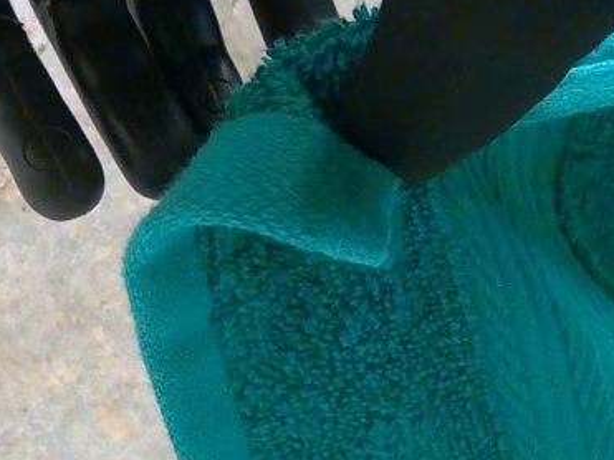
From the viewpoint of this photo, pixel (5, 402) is 611 millimeters away.
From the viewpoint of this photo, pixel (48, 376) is 623 millimeters away.
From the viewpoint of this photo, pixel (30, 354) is 617 millimeters away.
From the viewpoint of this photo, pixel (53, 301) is 624 millimeters away.
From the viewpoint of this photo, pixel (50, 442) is 625 millimeters away.
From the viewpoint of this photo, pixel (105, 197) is 638 millimeters away.
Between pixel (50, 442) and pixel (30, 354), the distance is 90 millimeters.
